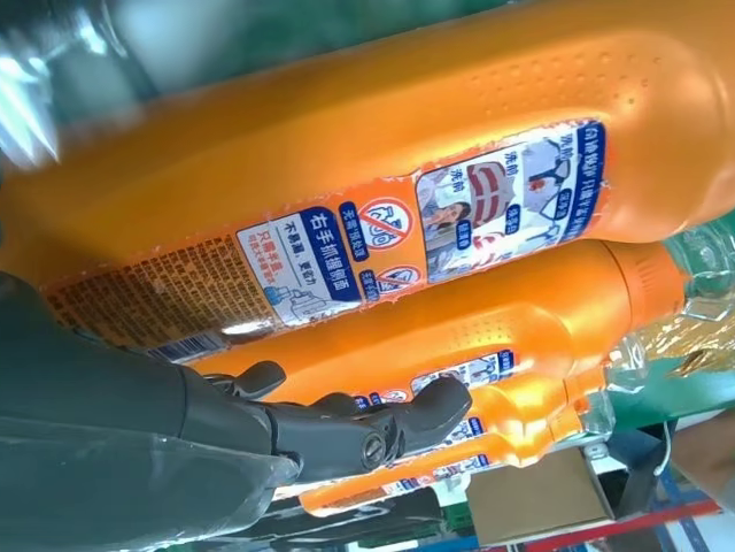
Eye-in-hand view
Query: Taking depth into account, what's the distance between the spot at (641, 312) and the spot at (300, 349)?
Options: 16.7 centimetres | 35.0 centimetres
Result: 16.7 centimetres
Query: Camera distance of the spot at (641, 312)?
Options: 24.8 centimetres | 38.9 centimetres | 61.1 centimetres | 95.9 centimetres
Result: 24.8 centimetres
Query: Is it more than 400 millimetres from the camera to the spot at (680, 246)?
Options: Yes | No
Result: No
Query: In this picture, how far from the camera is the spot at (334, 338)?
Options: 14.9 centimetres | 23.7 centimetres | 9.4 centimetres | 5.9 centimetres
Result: 23.7 centimetres
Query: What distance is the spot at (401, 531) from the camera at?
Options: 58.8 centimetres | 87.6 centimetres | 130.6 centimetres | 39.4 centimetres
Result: 87.6 centimetres
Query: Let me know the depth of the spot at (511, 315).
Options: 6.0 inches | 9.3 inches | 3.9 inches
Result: 9.3 inches
